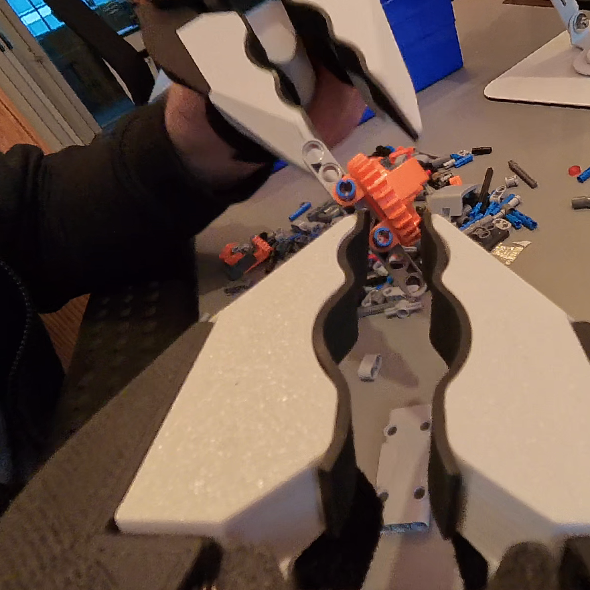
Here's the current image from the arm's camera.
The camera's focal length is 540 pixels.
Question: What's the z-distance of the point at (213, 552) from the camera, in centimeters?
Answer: The point at (213, 552) is at a depth of 6.6 centimeters.

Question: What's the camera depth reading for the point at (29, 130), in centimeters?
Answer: The point at (29, 130) is at a depth of 87.8 centimeters.

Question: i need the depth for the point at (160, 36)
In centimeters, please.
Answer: The range from the camera to the point at (160, 36) is 22.9 centimeters.

